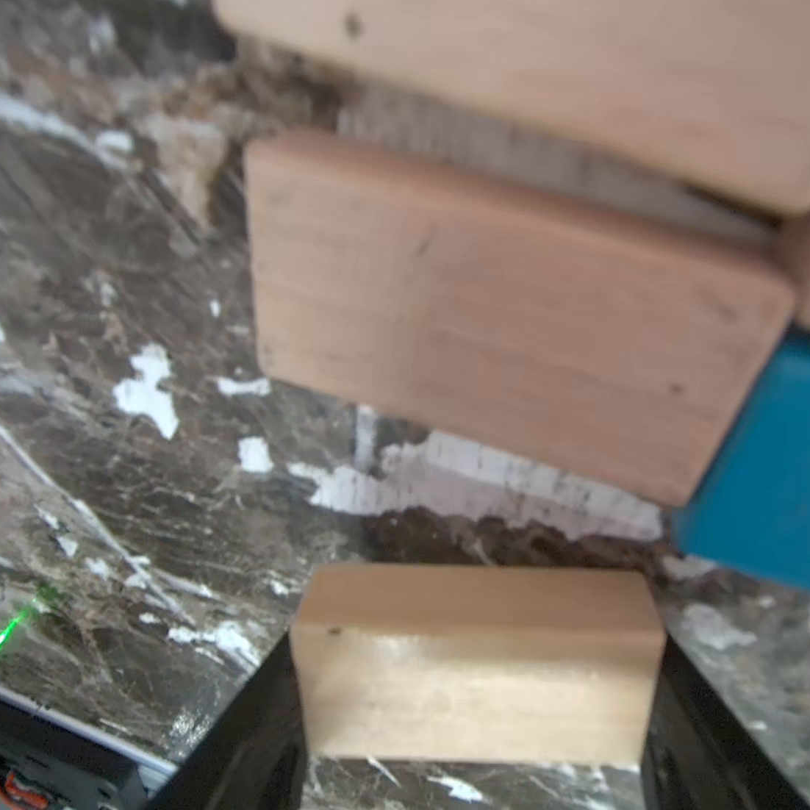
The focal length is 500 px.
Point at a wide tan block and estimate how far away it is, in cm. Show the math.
Location: (450, 661)
Edges: (295, 659), (658, 669)
Size in the image = sqrt((658 - 295)**2 + (669 - 659)**2) = 363 px
True size ~ 5.9 cm
Distance from the camera = focal length * true size / size in the image = 500 * 5.9 / 363 = 8.1 cm
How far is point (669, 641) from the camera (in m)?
0.086
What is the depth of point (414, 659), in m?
0.079
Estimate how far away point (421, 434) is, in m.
0.089
